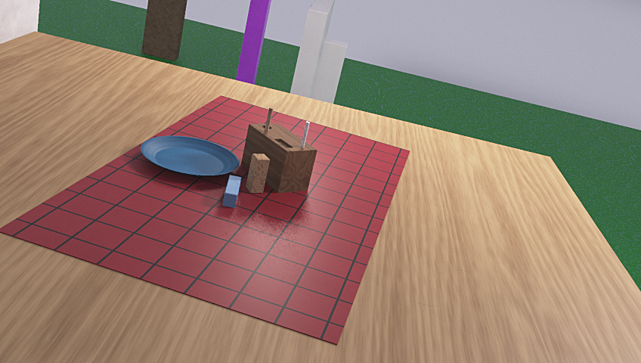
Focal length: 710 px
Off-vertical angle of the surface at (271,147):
0°
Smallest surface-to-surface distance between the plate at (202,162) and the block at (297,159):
1 cm
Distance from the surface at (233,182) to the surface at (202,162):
10 cm
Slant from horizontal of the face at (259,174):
90°
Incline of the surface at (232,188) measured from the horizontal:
0°
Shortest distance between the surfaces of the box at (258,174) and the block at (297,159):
2 cm
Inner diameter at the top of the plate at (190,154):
14 cm
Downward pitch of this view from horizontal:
22°
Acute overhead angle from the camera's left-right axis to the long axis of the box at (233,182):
89°
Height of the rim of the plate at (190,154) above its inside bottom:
1 cm
